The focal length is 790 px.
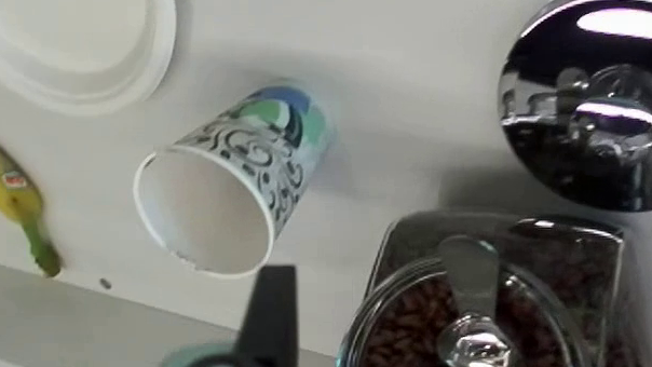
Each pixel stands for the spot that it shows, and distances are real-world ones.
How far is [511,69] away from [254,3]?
0.163 metres

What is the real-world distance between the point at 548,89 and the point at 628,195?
0.248 ft

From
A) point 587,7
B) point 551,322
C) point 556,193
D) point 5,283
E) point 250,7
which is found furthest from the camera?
point 5,283

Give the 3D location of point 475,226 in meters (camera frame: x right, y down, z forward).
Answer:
(0.081, 0.023, 0.427)

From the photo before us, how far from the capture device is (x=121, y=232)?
0.650m

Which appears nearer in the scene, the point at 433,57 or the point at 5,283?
the point at 433,57

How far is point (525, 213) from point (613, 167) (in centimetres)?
7.1

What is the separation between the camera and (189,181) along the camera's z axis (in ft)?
1.484

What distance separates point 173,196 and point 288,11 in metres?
0.130

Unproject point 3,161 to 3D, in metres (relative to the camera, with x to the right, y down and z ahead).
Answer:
(-0.258, -0.017, 0.649)

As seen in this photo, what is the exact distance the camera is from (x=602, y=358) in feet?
1.195

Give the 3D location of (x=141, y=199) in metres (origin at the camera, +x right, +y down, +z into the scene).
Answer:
(-0.102, 0.009, 0.446)

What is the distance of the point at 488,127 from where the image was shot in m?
0.461

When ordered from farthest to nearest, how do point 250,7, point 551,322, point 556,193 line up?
point 250,7 > point 556,193 > point 551,322

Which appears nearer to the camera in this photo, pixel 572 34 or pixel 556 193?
pixel 572 34

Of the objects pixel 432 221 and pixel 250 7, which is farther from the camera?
pixel 250 7

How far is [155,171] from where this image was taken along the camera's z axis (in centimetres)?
43.6

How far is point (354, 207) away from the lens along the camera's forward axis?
0.537 m

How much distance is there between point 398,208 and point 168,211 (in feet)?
0.500

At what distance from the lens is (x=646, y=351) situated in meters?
0.450

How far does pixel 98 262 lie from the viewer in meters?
0.684

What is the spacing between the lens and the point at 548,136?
0.432 m

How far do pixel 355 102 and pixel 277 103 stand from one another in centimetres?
4.9
